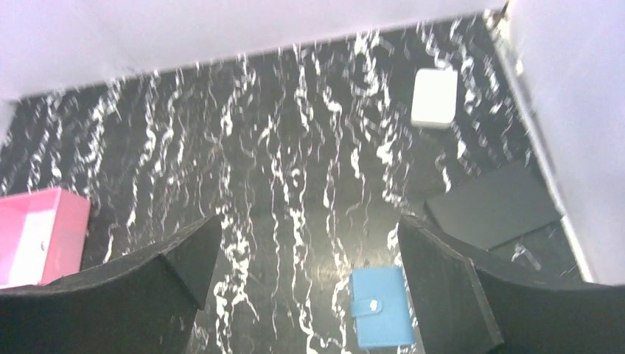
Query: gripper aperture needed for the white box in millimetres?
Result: Something like 73 mm.
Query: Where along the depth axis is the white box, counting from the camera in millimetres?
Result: Maybe 558 mm.
